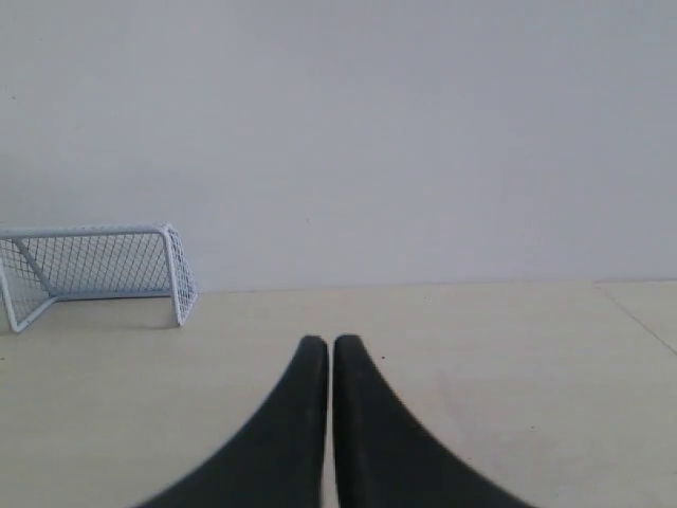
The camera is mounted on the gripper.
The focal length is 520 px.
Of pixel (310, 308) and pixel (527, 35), pixel (527, 35) is higher.
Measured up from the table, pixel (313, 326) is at 0.0 in.
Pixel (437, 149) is 7.4 in above the table.
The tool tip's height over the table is 9.4 in.
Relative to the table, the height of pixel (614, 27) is 12.5 in.
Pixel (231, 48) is 12.2 in above the table.
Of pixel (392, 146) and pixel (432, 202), pixel (432, 202) is lower.
